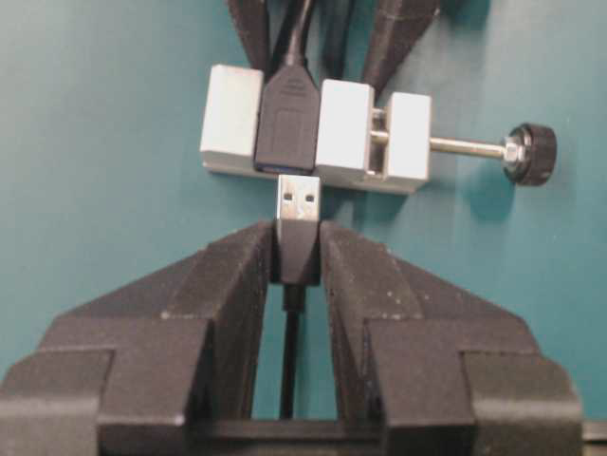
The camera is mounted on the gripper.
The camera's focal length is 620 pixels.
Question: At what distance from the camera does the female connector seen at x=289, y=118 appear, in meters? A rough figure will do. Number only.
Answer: 0.16

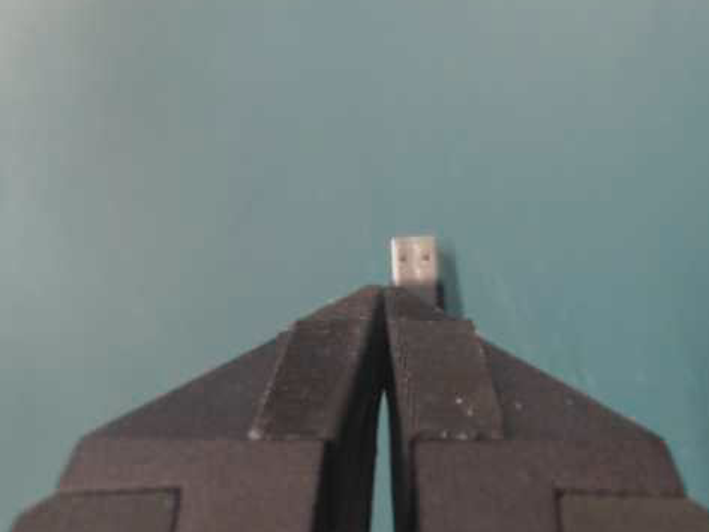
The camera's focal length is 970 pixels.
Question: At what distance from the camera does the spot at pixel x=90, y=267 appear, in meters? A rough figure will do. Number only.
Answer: 0.30

